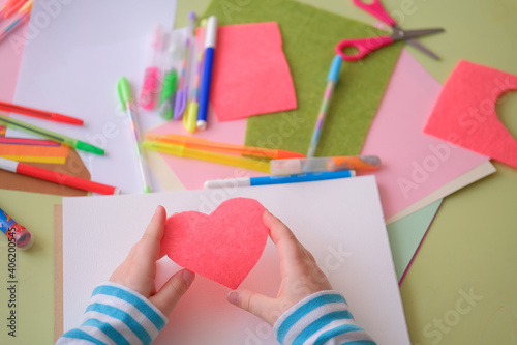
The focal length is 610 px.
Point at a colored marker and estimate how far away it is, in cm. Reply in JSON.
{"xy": [222, 147], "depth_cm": 57.0}
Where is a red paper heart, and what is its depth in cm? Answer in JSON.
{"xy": [218, 240], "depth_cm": 49.1}
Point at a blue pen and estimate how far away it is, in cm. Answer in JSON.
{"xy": [278, 179], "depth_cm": 55.3}
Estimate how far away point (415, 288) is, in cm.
52.9
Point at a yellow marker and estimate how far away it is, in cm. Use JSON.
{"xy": [207, 155], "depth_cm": 56.7}
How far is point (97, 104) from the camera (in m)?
0.578
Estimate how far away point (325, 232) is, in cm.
53.3
